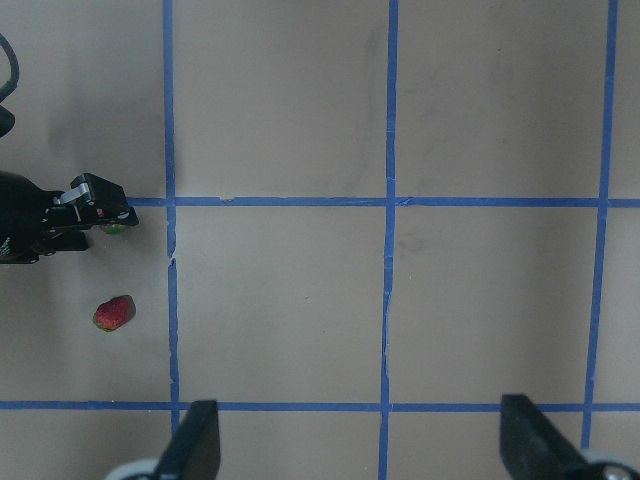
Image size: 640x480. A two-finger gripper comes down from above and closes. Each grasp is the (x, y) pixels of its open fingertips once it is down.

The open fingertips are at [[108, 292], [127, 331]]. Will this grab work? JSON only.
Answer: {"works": true}

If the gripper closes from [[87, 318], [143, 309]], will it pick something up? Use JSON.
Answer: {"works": true}

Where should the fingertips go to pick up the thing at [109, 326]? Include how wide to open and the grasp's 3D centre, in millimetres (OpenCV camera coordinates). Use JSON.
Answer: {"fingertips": [[102, 293], [127, 332]], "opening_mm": 53, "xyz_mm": [-232, 80, 521]}

